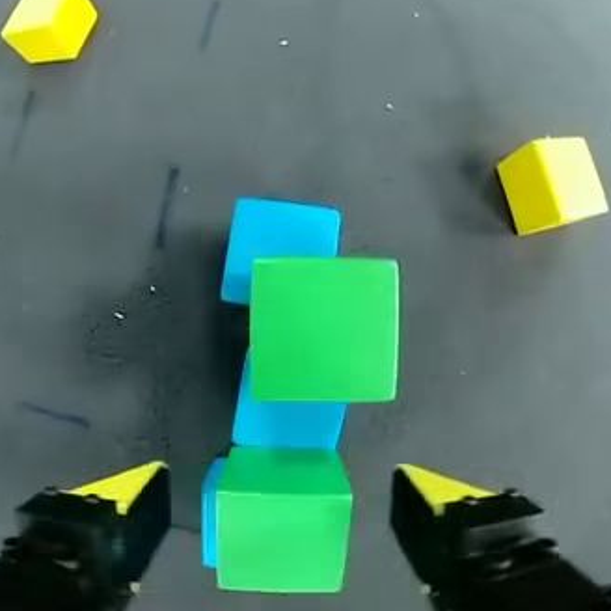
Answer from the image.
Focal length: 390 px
**Question:** Measure the width of the green cube seen at (325,313) from the image.
[1] 0.029 metres
[2] 0.018 metres
**Answer:** 1

**Question:** I want to know how far the yellow cube seen at (548,176) is from the camera.
[1] 0.184 metres
[2] 0.104 metres
**Answer:** 2

